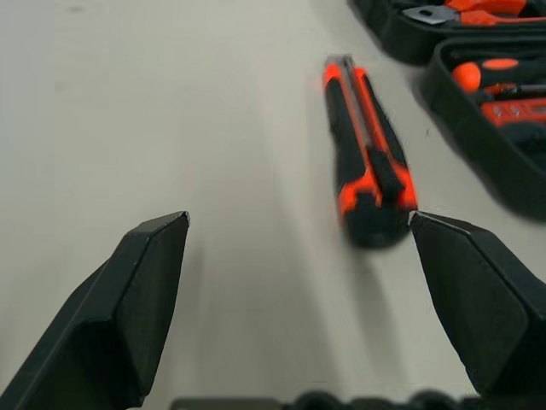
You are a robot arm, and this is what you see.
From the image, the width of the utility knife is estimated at 32 mm.
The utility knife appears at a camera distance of 153 mm.
